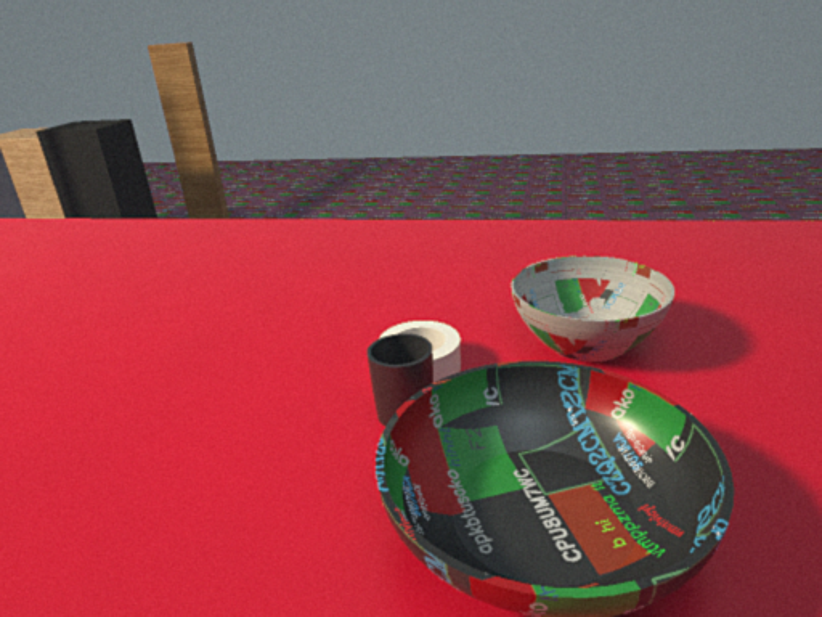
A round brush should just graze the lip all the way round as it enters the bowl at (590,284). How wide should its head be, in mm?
91 mm
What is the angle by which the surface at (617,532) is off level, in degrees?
0 deg
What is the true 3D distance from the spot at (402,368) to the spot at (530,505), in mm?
86 mm
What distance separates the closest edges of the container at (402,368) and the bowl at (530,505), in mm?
14 mm
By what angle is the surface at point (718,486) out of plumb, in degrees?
13 deg
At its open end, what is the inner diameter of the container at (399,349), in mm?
30 mm
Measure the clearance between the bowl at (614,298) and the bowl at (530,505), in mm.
39 mm
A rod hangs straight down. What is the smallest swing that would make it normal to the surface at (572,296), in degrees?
54 deg
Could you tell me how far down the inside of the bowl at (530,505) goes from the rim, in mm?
31 mm
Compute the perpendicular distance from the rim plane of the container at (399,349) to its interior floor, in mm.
36 mm
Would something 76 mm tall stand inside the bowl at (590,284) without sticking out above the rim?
Nope
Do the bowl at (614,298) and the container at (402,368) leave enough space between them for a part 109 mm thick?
Nope
